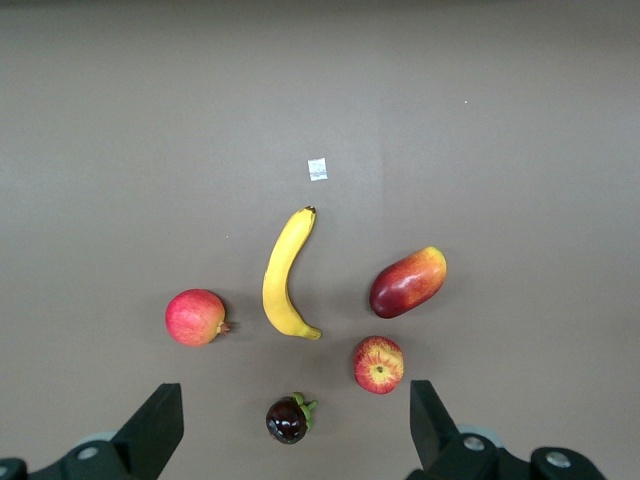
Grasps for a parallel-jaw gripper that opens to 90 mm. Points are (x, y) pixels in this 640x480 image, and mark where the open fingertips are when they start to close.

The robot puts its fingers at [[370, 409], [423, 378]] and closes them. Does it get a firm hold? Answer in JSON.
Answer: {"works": false, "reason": "misses"}

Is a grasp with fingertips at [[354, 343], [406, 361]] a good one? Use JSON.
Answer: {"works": true}

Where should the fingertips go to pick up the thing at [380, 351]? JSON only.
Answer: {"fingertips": [[347, 370], [408, 354]]}

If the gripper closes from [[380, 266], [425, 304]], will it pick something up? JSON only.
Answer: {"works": true}

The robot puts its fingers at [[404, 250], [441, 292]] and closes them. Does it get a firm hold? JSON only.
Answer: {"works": true}

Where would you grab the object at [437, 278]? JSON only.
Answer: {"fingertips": [[391, 256], [421, 307]]}

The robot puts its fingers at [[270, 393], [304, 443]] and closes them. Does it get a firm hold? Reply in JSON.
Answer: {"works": true}

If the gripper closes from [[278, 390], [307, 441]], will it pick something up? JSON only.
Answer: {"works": true}

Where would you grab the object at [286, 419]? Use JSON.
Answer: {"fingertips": [[260, 412], [318, 424]]}

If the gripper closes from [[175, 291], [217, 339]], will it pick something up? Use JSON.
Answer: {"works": true}

